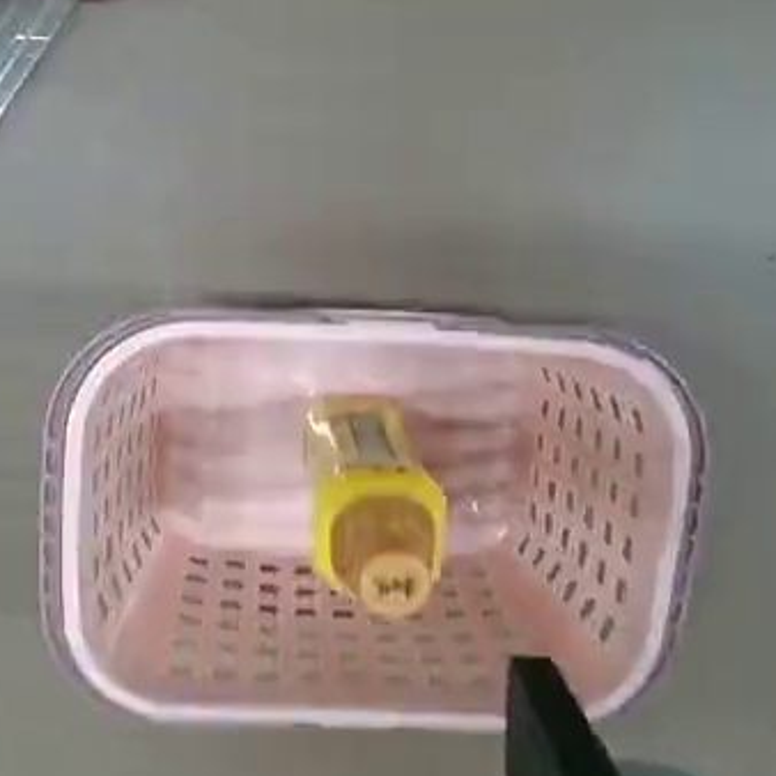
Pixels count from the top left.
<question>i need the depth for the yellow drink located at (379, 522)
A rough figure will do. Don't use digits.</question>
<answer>Fifteen inches.</answer>
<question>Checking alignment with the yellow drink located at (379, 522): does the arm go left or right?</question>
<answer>Right.</answer>
